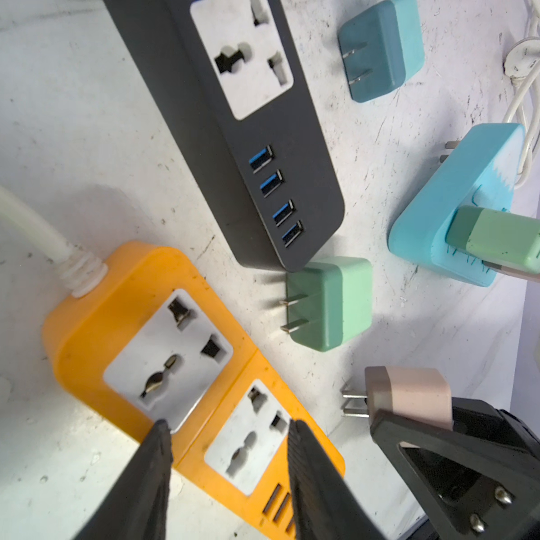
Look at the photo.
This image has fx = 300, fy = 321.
When shrinking the frame from the left edge only, which survives the crop longest, the green plug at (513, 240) or the socket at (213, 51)? Answer: the green plug
If the photo is trimmed a little at a time from the bottom, which of the socket or the green plug gets cut off first? Answer: the green plug
To crop away whatever lies beyond the green plug, on the side opposite the socket, which edge of the image would you trim, right or left? Answer: right
